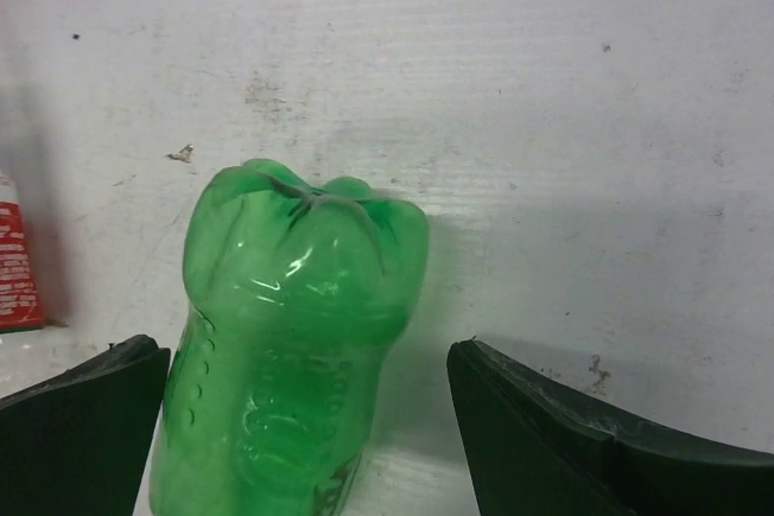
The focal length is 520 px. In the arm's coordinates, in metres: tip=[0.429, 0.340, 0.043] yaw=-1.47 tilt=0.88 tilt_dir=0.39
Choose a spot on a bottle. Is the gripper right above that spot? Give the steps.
Bottle: at (304, 255)
Spot straight below the gripper: (306, 346)
Error right in the picture ~ 0.012 m
Error up in the picture ~ 0.026 m
Picture right, in the arm's axes = (cos(yaw), sin(yaw)) = (cos(-1.47), sin(-1.47)) = (0.101, -0.995)
Picture up, in the arm's axes = (-sin(yaw), cos(yaw)) = (0.995, 0.101)
Move = error right * picture right + error up * picture up = 0.012 * (0.101, -0.995) + 0.026 * (0.995, 0.101) = (0.027, -0.009) m
Target = tip + move = (0.429, 0.340) + (0.027, -0.009) = (0.456, 0.331) m
Distance to move = sqrt(0.027**2 + (-0.009)**2) = 0.028 m
Lined up (within 0.02 m)? 0.028 >= 0.02, so no
